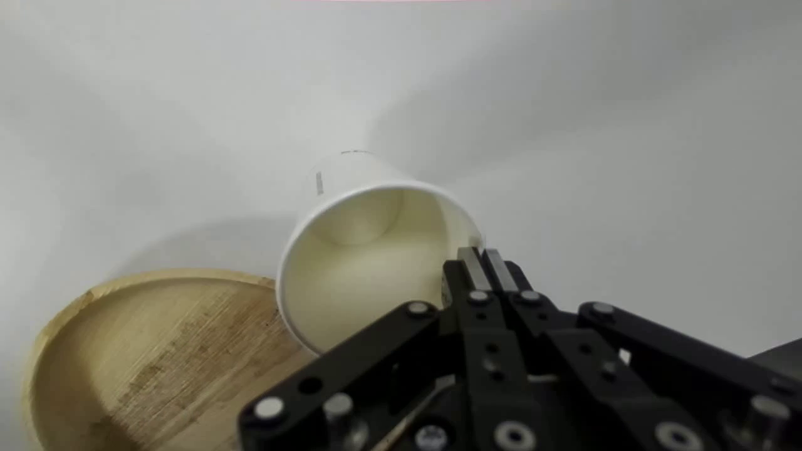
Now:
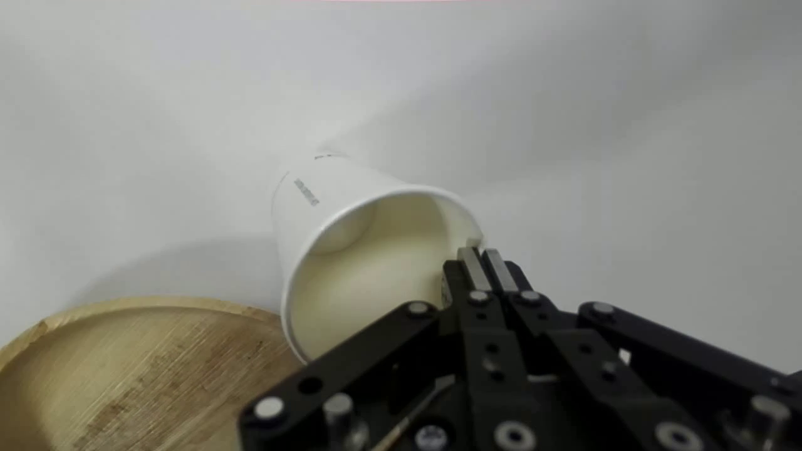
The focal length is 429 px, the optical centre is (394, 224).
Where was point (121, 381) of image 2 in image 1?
[157, 345]
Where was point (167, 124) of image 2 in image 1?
[188, 116]
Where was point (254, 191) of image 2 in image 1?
[266, 175]
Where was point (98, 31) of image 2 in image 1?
[127, 36]
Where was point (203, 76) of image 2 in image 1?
[218, 72]
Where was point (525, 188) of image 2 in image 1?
[516, 167]
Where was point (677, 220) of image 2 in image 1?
[666, 195]
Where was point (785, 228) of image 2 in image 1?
[777, 201]
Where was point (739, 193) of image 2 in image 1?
[727, 168]
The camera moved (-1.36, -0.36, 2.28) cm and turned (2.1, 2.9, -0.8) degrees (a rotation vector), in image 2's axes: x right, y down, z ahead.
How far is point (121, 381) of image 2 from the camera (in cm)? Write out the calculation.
Same point in image 1: (157, 345)
Lens distortion: small
Corrected for the turn = (157, 345) rotated by (-2.1, -2.9, 0.8) degrees = (123, 363)
Parallax in y = 363 − 381 = -18 px
Pixels from centre = 363 − 224 = 139 px
Depth = (focal length × move down − pixels from centre × move ahead) ÷ parallax = (429 × (-0.36) − 139 × 2.28) ÷ (-18) = (-154.44 − 316.92) ÷ (-18) = -471.36 ÷ (-18) = 26.2 cm
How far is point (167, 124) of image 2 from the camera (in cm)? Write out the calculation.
Same point in image 1: (188, 116)
Lens distortion: small
Corrected for the turn = (188, 116) rotated by (-2.1, -2.9, 0.8) degrees = (164, 127)
Parallax in x = 164 − 167 = -3 px, too small to triangulate
Depth ≈ 20.3 cm
